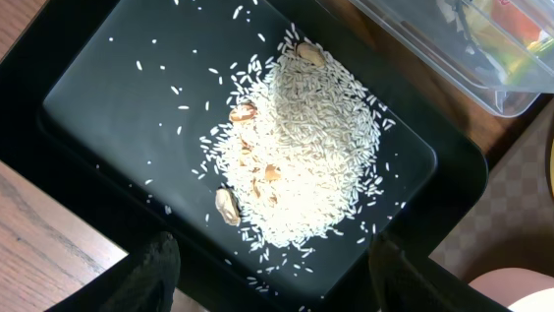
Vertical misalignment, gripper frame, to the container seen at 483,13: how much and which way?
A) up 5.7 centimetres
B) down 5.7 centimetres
A
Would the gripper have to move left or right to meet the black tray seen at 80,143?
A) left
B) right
A
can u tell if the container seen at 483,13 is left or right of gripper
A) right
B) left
A
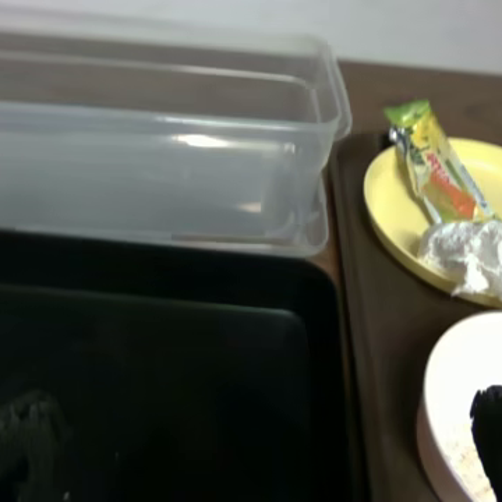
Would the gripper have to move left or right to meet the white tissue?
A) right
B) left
A
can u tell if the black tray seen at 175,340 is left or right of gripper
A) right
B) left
B
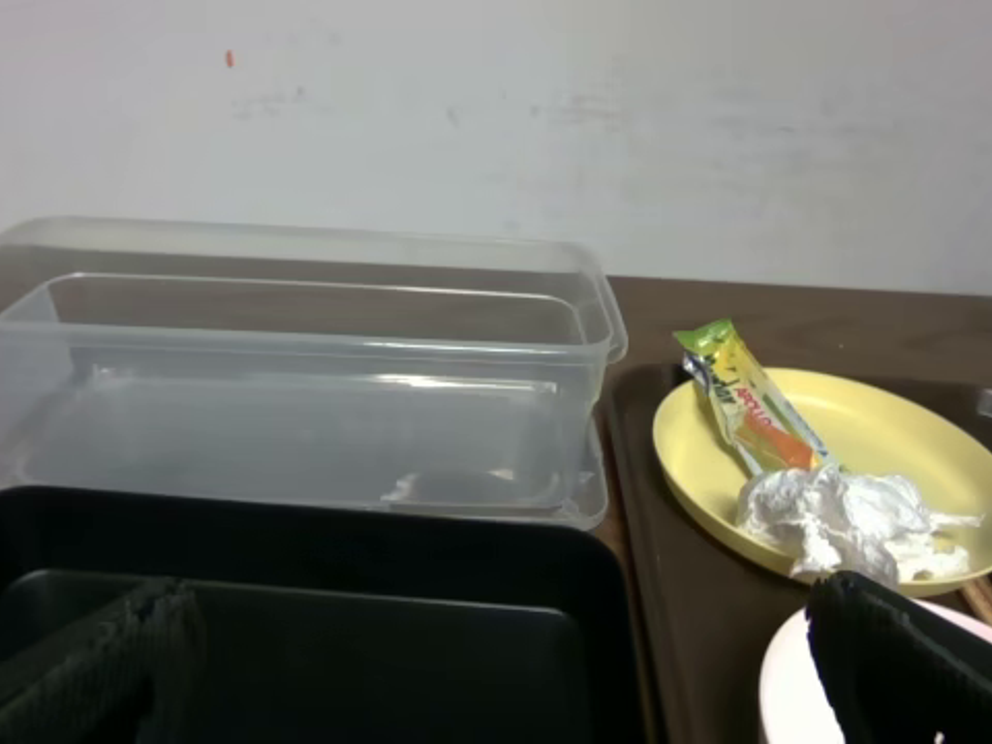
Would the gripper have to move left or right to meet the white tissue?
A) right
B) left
A
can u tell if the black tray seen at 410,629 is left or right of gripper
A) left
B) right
A
